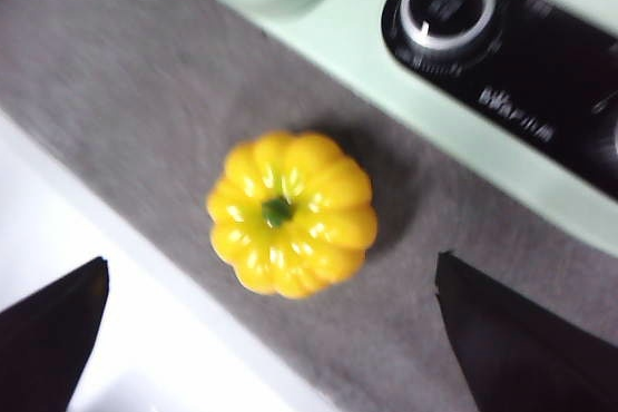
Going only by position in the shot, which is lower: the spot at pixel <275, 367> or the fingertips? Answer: the spot at pixel <275, 367>
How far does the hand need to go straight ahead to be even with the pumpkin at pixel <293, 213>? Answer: ~9.5 cm
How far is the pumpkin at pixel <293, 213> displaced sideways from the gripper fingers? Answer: 1.0 cm to the right
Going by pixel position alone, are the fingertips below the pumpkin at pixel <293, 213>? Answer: yes
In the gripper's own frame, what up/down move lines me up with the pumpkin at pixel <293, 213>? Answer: 3.5 cm down
